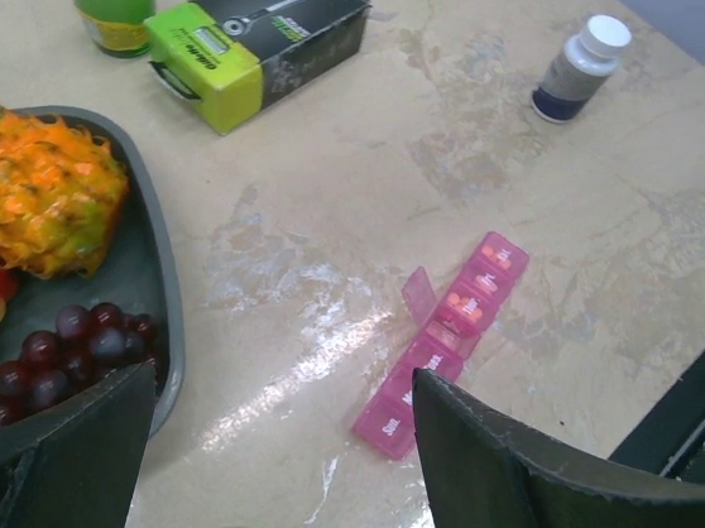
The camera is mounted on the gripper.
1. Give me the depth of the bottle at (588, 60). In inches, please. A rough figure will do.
17 in
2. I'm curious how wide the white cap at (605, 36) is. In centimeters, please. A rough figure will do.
4 cm
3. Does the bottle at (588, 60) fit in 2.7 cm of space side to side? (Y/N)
N
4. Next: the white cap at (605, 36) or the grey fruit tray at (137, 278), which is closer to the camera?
The grey fruit tray
